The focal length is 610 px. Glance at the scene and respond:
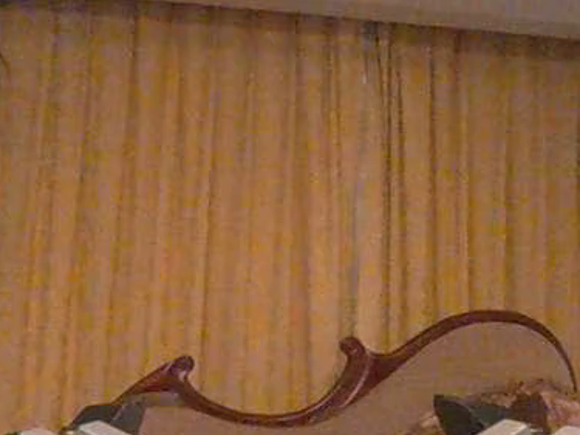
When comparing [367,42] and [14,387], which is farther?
[367,42]

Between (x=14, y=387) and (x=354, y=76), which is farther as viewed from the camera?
(x=354, y=76)

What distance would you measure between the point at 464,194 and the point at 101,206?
1.578m

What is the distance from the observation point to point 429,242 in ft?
8.832

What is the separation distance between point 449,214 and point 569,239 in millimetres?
582

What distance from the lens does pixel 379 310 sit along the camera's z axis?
101.92 inches

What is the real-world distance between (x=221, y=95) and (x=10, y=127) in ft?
2.895

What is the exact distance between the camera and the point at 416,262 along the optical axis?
8.726 feet

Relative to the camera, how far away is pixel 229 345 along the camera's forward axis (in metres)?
2.489

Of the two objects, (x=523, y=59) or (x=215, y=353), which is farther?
(x=523, y=59)

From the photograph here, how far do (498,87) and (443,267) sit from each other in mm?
875

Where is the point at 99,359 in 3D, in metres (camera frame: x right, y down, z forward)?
(-0.772, 0.577, 2.399)

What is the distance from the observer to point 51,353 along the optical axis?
7.779 ft

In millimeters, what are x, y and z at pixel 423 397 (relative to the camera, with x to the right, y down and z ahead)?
(434, 586, 1968)

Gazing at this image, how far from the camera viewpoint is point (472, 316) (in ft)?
6.953

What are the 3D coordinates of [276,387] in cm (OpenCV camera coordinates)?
(-5.9, 71.4, 251.0)

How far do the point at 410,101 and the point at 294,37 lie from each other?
0.585m

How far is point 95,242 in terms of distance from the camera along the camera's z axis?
2.452 metres

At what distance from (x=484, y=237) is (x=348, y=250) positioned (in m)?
0.633

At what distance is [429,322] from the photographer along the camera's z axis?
2606 millimetres

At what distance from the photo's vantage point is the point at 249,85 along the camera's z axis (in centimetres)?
265.5
